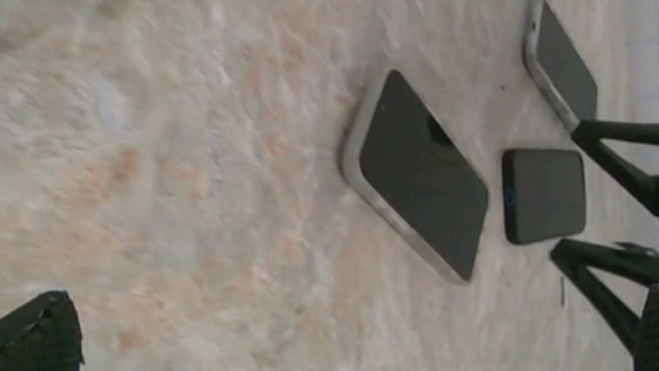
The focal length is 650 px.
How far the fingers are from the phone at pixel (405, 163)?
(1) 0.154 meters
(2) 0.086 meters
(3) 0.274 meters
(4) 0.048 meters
3
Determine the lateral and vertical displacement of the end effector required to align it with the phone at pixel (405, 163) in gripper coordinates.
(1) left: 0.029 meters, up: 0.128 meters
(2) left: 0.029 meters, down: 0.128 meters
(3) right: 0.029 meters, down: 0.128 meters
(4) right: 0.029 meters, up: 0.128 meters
3
